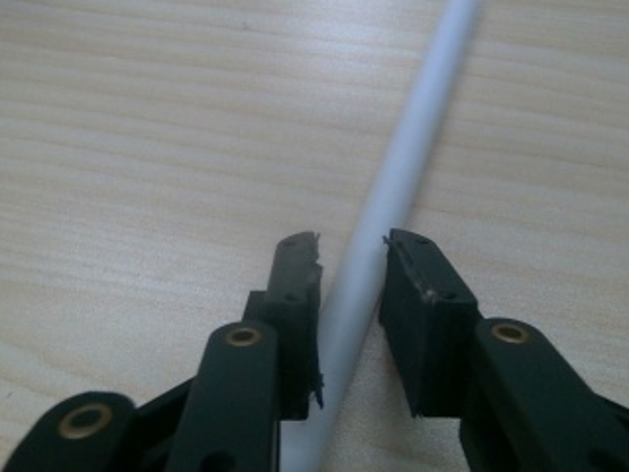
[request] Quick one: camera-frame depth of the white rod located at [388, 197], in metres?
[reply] It's roughly 0.124 m from the lens.
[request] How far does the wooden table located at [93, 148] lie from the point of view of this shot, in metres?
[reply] Roughly 0.139 m from the viewpoint.
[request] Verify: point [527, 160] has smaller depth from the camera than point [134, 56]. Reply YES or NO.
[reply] YES
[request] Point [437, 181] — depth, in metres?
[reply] Maybe 0.131 m.
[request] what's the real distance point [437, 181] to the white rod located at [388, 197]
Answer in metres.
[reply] That's roughly 0.018 m.
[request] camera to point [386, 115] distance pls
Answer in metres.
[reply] It's about 0.142 m away.
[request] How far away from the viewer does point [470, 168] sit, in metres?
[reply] Somewhere near 0.132 m.
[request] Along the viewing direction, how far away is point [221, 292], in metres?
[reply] It's 0.117 m away.
